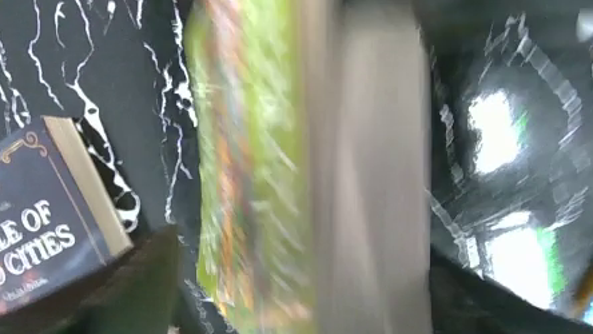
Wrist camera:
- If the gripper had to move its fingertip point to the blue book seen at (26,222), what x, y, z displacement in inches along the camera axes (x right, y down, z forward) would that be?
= (-6.6, 0.5, 7.0)
